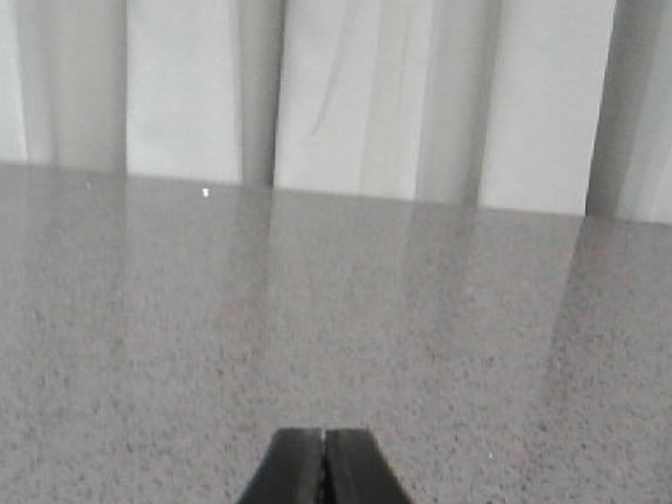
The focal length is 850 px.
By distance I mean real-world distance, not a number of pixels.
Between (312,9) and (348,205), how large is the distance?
15.9cm

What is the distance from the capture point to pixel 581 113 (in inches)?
28.17

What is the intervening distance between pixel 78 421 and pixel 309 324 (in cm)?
15.5

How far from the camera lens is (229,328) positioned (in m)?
0.47

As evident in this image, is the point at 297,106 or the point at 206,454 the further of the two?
the point at 297,106

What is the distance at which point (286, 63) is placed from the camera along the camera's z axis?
714 mm

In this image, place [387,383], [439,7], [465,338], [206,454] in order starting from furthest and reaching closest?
[439,7] > [465,338] > [387,383] > [206,454]

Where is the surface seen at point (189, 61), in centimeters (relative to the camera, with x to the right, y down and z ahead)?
(-12.2, -15.9, 71.9)

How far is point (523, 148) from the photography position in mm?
728

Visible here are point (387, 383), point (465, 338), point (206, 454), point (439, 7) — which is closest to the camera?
point (206, 454)

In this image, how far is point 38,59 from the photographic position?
729 mm

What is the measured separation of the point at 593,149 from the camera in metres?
0.73

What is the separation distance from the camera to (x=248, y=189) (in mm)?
734

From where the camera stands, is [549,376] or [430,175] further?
[430,175]

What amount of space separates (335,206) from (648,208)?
27.3cm

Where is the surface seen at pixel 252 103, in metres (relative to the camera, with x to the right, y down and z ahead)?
(-0.073, -0.129, 0.742)

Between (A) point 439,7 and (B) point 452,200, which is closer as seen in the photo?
(A) point 439,7

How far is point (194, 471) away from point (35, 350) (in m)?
0.13

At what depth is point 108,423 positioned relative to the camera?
0.36 meters

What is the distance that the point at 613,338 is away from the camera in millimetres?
506

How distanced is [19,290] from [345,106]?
1.084ft

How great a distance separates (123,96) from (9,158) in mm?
115

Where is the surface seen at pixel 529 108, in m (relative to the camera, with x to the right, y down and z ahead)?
(0.160, -0.119, 0.716)
